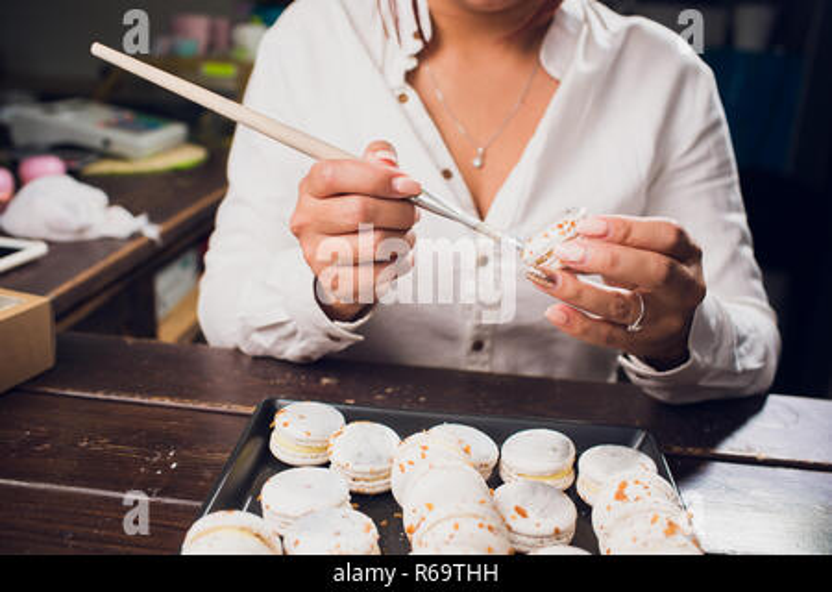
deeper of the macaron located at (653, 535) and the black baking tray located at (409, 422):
The black baking tray
